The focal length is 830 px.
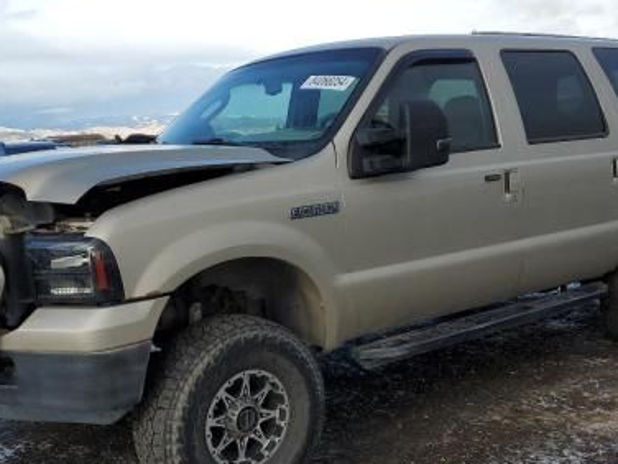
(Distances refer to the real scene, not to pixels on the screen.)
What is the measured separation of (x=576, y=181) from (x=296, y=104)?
71.3 inches

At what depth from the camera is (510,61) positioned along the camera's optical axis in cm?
484

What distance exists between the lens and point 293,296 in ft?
12.9

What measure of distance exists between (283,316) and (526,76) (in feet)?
6.94

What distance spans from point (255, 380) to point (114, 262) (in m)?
0.82

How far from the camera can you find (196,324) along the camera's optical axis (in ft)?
11.3

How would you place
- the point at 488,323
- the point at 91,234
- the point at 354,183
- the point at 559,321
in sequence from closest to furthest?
1. the point at 91,234
2. the point at 354,183
3. the point at 488,323
4. the point at 559,321

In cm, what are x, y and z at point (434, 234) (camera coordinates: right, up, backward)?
(63, -1, -419)

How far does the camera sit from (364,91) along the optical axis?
4.07 m

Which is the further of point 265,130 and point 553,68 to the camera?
point 553,68

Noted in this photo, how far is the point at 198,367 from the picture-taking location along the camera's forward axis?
3240mm

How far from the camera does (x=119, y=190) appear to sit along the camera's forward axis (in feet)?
11.0

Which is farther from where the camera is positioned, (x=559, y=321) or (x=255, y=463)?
(x=559, y=321)

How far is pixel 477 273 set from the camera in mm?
4441

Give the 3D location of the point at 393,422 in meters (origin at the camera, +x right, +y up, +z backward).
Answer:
(0.46, -1.03, -4.47)

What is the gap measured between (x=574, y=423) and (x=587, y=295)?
1.17 m

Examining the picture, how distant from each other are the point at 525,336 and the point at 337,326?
9.07 feet

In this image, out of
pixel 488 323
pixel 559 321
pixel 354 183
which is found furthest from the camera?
pixel 559 321

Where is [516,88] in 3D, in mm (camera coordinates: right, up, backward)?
(1188, 820, -4795)

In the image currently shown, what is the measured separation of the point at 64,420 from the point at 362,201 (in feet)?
5.36

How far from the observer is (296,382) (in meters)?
3.55

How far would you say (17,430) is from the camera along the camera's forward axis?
15.0ft

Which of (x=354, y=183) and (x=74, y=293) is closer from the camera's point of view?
(x=74, y=293)
